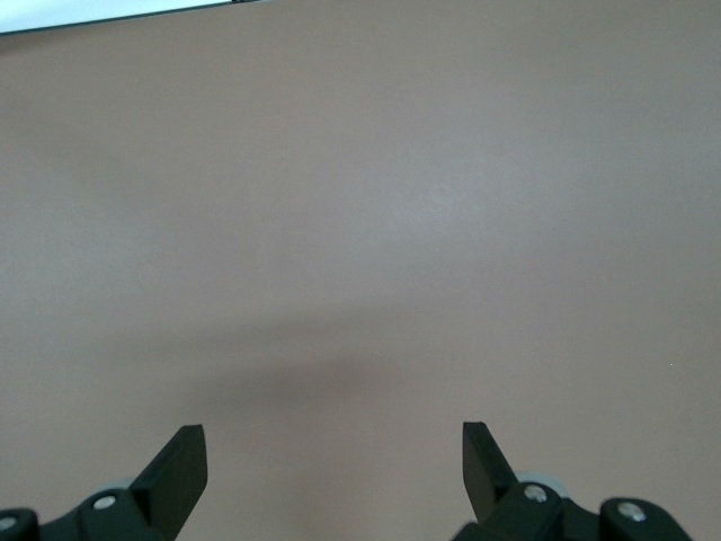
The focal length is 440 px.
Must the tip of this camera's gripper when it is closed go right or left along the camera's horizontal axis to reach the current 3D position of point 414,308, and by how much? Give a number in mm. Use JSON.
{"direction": "right", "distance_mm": 83}

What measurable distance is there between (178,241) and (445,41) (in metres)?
0.476

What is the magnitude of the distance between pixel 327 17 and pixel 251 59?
0.398 ft

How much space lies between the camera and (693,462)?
622mm

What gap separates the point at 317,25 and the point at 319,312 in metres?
0.407

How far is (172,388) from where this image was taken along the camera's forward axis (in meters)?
0.653

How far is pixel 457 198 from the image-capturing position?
0.614 meters

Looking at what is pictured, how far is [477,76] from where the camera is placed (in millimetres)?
602

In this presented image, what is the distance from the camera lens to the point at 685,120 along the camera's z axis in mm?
593

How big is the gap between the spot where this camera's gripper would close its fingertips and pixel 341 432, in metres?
0.513

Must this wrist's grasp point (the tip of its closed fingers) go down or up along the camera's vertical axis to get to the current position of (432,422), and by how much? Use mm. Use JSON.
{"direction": "down", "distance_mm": 159}

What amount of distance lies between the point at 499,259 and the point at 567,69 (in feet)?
0.910

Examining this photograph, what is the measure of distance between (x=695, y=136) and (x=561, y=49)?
0.723ft

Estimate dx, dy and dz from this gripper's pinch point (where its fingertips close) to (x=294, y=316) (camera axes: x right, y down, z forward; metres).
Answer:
(-0.089, 0.004, 0.473)

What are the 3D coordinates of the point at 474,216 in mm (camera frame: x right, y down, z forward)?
(157, -78, 615)

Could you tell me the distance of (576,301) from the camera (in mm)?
616

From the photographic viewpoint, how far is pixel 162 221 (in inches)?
25.10

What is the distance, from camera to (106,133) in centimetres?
63.3

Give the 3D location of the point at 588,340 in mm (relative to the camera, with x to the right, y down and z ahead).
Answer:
(321, 98, 618)

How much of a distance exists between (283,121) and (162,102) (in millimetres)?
179

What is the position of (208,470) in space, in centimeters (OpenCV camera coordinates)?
(-23.4, 30.1, 65.7)

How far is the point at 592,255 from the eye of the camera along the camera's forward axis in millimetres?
611
